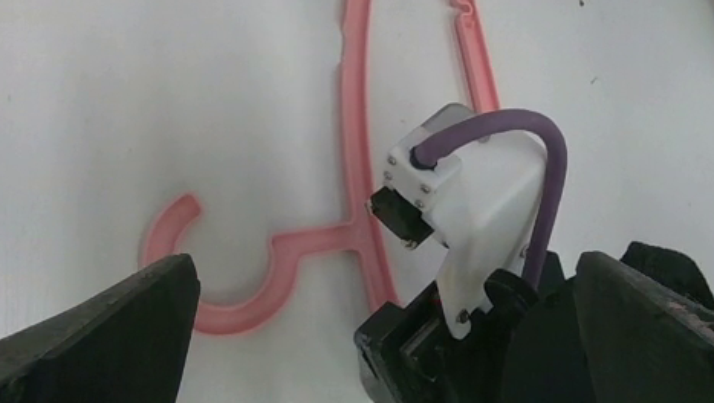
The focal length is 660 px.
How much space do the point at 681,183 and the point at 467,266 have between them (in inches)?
13.22

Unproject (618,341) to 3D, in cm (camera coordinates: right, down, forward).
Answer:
(4.8, 2.5, 11.8)

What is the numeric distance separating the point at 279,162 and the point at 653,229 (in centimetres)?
28.0

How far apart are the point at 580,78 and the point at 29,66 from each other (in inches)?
13.83

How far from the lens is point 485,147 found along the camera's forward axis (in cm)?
22.9

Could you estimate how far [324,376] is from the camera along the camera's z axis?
355 millimetres

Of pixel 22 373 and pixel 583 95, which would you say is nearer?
pixel 22 373

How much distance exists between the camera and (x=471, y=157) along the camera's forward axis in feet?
0.744

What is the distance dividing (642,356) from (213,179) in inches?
10.86

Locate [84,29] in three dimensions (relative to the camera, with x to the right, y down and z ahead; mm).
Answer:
(-138, -88, 340)

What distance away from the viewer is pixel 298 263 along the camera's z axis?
0.361 metres

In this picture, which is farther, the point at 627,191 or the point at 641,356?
the point at 627,191

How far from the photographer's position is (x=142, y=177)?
13.31 inches

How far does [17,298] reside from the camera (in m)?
0.307

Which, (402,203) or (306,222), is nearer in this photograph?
(402,203)

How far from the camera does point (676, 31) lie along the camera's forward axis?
1.705 feet

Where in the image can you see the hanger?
(353, 70)

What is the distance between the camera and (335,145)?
1.254 ft
